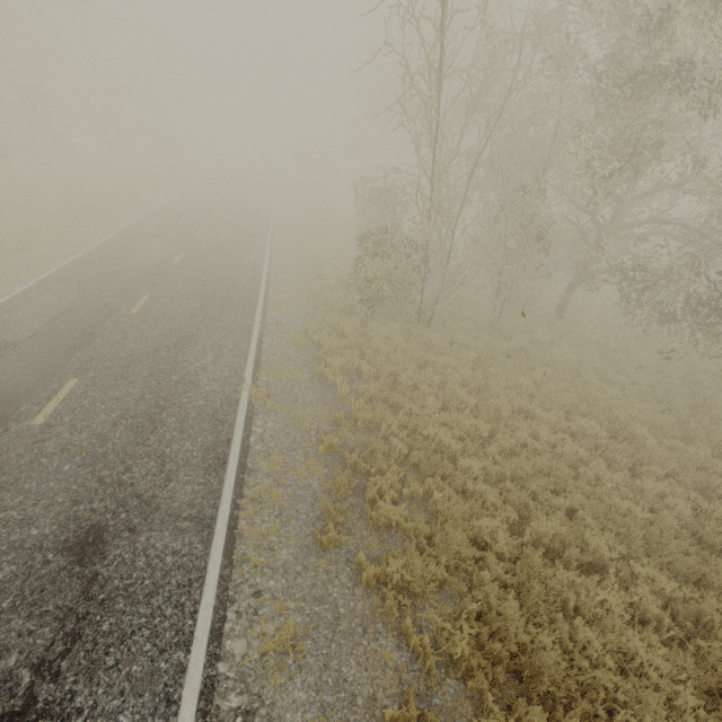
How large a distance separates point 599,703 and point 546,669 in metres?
0.71

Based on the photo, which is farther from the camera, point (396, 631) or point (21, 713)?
point (396, 631)

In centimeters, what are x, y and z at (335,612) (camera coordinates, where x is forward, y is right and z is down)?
(514, -36, 357)

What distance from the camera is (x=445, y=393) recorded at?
9945mm

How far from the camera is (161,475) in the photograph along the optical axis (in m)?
6.34

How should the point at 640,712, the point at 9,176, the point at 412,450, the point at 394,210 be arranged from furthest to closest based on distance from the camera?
the point at 9,176
the point at 394,210
the point at 412,450
the point at 640,712

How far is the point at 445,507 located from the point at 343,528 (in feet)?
6.20

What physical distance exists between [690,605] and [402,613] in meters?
4.98

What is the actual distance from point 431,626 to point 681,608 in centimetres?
430

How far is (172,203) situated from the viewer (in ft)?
82.0

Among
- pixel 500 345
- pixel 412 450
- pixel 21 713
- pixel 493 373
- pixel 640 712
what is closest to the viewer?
pixel 21 713

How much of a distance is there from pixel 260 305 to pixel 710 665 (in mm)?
13338

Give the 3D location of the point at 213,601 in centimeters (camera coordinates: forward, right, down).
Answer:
(488, -199, 326)

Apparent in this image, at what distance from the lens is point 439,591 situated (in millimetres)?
5641

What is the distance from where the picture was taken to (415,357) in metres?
11.3

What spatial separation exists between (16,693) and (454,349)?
12.1 metres

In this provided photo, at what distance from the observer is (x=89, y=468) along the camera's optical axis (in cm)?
617

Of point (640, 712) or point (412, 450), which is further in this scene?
point (412, 450)

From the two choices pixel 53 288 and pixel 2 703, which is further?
pixel 53 288

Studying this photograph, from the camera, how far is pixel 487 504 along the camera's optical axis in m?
6.89

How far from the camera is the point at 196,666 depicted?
4273mm

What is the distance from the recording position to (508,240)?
17.2 metres
